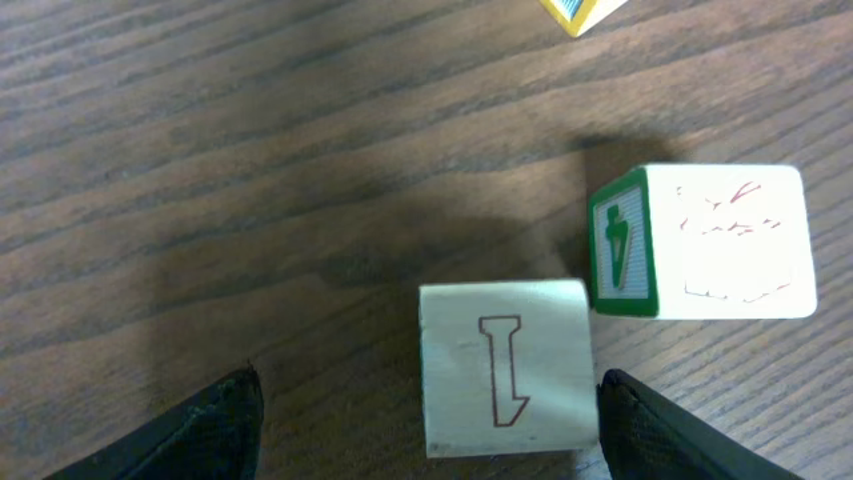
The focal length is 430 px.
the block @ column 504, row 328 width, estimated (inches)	1.2
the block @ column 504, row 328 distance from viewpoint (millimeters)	77
